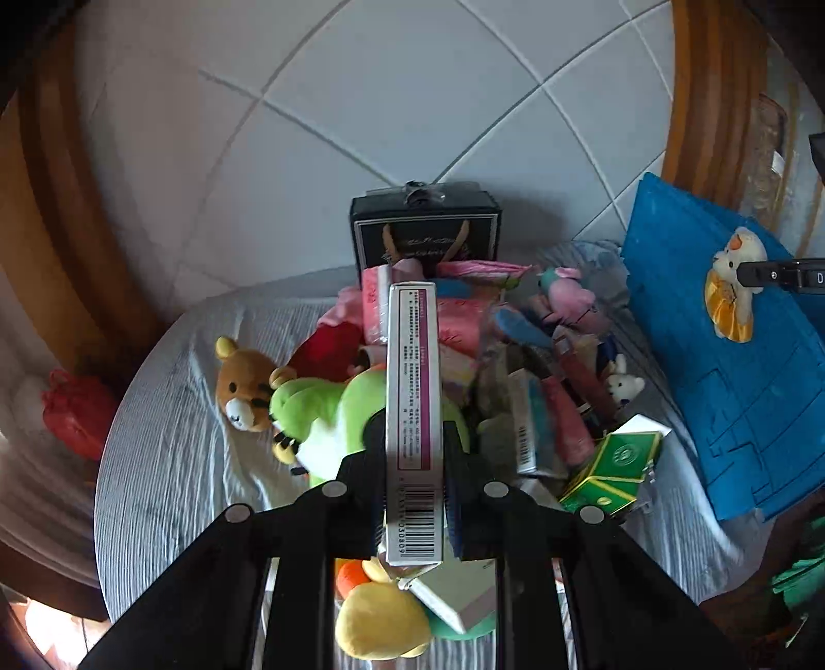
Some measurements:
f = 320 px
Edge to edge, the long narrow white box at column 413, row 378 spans 2 centimeters.
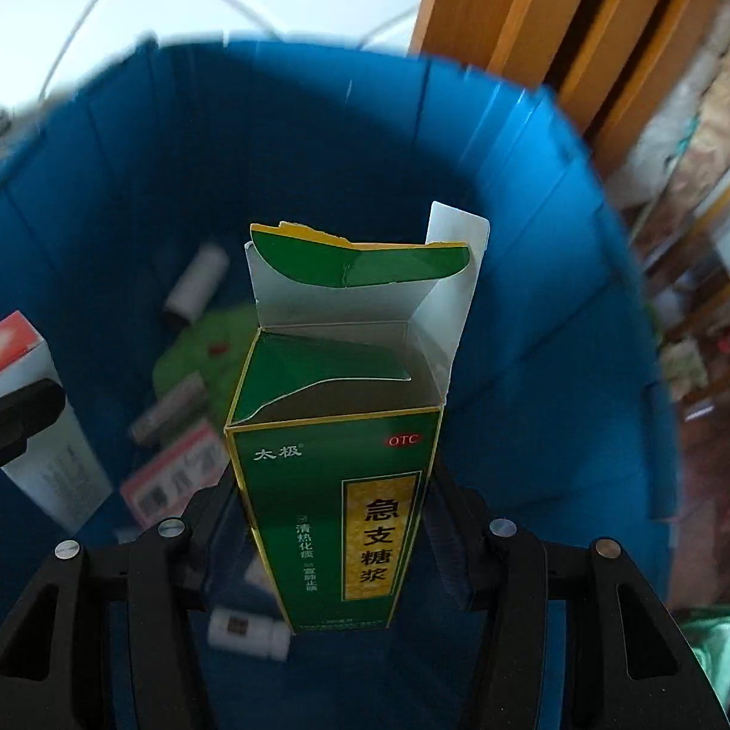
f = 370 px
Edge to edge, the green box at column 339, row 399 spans 5 centimeters.
